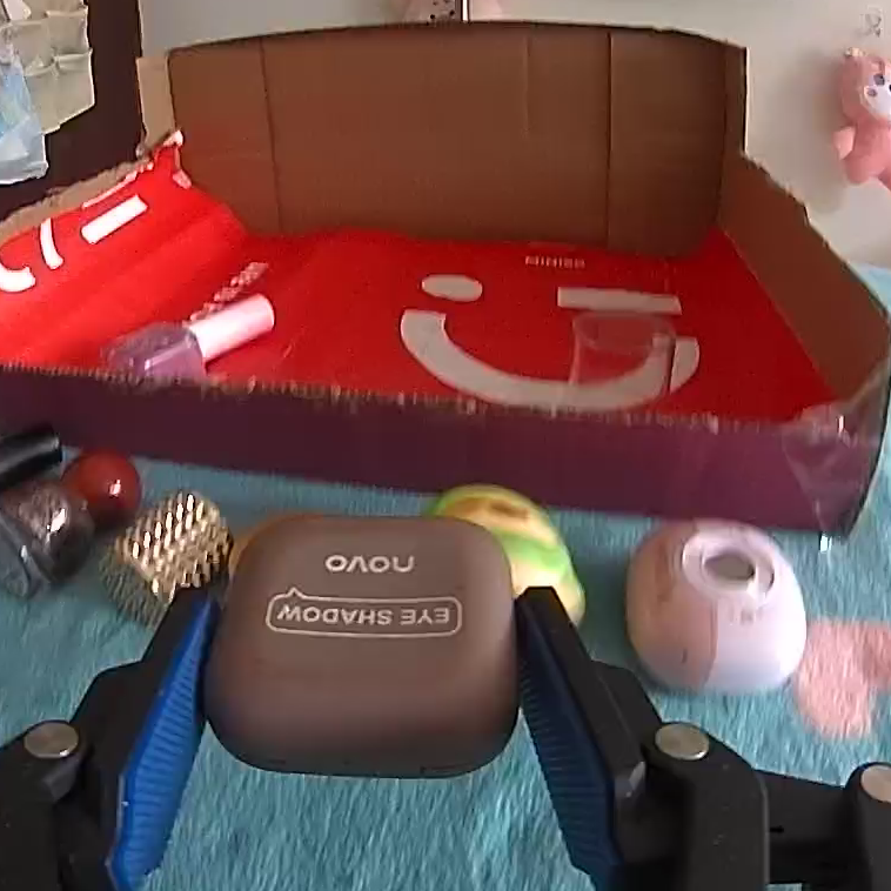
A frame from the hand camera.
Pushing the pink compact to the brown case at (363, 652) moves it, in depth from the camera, closer
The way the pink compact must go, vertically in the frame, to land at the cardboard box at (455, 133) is up.
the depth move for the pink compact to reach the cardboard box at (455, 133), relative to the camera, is farther
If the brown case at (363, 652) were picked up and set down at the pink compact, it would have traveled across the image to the right.
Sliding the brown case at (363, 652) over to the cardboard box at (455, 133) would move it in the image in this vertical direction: up.
